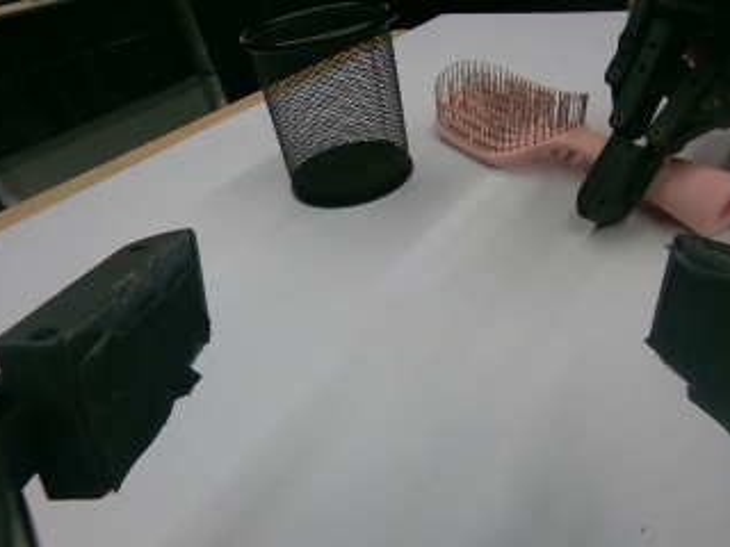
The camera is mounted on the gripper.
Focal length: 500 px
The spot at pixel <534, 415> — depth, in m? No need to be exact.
Estimated at 0.17 m.
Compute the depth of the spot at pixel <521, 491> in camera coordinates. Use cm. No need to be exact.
Maybe 15 cm.
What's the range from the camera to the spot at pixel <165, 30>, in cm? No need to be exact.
Roughly 170 cm.
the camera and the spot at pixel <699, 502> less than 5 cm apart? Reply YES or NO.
NO.
